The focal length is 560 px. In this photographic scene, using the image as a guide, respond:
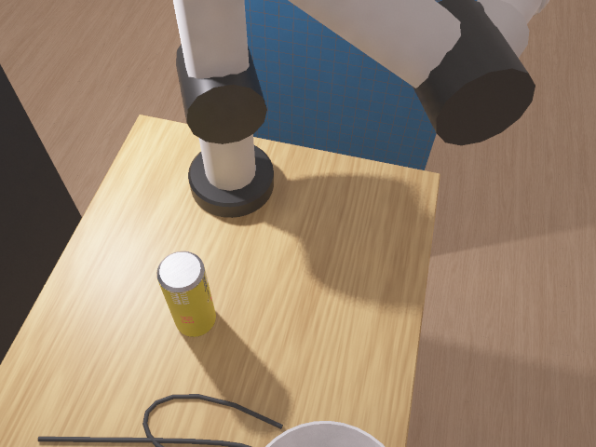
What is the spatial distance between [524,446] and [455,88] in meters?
1.194

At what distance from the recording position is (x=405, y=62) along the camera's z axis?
51.7cm

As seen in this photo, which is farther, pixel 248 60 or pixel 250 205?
pixel 250 205

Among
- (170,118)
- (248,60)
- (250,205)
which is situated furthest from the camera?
(170,118)

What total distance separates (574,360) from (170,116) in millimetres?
1486

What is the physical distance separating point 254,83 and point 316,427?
15.73 inches

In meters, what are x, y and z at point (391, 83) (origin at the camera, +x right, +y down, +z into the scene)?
(0.186, -0.279, 1.113)

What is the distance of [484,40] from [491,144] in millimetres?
1524

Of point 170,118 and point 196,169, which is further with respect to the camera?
point 170,118

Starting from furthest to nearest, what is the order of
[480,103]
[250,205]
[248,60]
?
[250,205] → [248,60] → [480,103]

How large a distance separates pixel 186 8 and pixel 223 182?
0.279 metres

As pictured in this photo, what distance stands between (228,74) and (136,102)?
1487 mm

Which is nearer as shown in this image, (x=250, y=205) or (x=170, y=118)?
(x=250, y=205)

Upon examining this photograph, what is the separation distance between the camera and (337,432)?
0.626 metres

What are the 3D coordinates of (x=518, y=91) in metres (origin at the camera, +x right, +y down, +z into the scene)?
(0.201, -0.120, 0.509)

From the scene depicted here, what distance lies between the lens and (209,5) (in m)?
0.557

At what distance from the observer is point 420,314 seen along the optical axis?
2.447 ft

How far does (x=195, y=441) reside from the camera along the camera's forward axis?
2.118ft

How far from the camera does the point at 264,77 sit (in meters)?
1.182

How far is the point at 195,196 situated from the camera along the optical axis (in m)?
0.823

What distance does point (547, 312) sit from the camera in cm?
158.6

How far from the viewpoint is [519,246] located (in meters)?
1.708

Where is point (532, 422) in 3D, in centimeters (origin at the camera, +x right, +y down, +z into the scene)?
(59.5, 50.5, 141.5)
